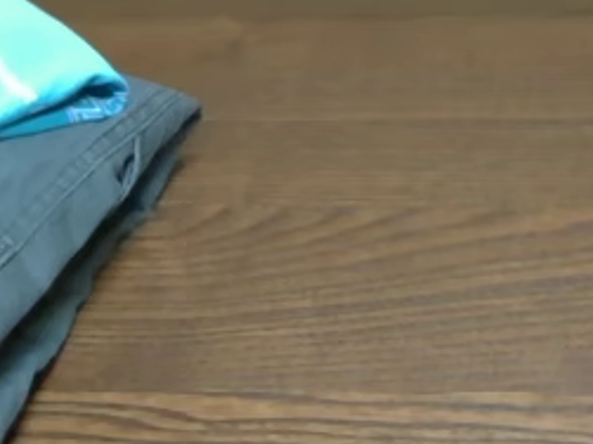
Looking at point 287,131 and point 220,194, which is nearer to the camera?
point 220,194

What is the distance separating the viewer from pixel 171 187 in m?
0.418

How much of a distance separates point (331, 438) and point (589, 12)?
17.47 inches

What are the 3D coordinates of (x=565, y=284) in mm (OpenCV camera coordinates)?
(121, 28, 354)

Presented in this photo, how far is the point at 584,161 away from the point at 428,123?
0.091 m

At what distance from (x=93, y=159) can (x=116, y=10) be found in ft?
0.995

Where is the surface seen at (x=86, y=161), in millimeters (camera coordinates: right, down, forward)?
(-92, -26, 329)

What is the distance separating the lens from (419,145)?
448mm

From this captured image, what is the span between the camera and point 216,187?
16.42 inches

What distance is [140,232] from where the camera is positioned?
1.264ft

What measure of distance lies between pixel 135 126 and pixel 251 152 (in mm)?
97

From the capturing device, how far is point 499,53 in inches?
21.37

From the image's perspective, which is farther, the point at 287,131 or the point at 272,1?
the point at 272,1

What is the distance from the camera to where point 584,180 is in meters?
0.418

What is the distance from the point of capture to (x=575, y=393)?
30.5 cm

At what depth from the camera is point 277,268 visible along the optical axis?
364 mm

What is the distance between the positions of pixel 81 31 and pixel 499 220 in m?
0.363

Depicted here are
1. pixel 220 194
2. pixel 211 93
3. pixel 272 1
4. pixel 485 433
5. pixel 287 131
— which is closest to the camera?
pixel 485 433

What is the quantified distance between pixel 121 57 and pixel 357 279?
284mm

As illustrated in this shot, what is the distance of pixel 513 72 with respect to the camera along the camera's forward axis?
1.705 feet

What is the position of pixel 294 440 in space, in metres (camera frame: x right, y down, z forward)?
(-0.001, 0.080, 0.288)

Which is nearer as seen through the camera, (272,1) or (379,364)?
(379,364)

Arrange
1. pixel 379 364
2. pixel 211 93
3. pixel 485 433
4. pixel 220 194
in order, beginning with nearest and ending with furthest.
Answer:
pixel 485 433 → pixel 379 364 → pixel 220 194 → pixel 211 93
